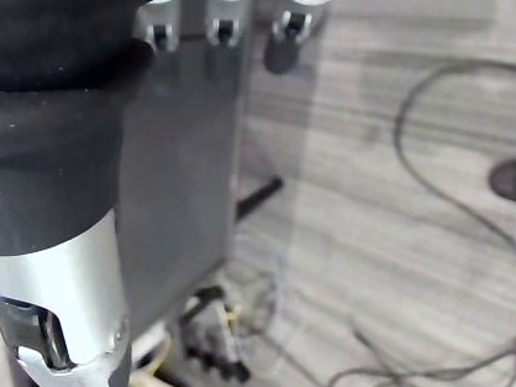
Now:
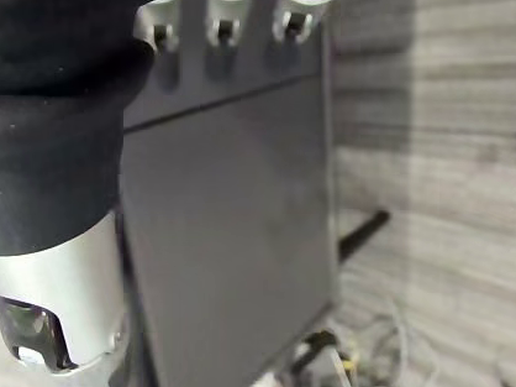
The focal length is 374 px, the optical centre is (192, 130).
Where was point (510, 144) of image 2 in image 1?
[389, 126]
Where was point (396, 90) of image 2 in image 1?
[305, 67]
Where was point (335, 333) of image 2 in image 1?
[223, 287]
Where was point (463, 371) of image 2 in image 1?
[325, 321]
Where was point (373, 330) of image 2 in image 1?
[255, 285]
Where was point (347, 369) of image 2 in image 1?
[230, 319]
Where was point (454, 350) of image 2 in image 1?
[320, 303]
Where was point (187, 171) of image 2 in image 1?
hidden
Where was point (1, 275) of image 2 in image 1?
on the gripper
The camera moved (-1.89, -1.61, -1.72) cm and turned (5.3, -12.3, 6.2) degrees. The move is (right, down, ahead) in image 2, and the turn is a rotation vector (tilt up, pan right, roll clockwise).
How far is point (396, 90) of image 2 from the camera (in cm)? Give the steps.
In image 1: (305, 67)
Lens distortion: small
With the camera's turn undone = (305, 67) rotated by (-5.3, 12.3, -6.2) degrees = (391, 81)
Disparity in y = 81 - 90 = -9 px, too small to triangulate
Depth by eye: about 68.6 cm
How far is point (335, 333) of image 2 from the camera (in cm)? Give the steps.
In image 1: (223, 287)
Lens distortion: small
With the camera's turn undone = (223, 287) rotated by (-5.3, 12.3, -6.2) degrees = (331, 329)
Disparity in x = 331 - 335 = -4 px, too small to triangulate
Depth by eye: about 95.0 cm
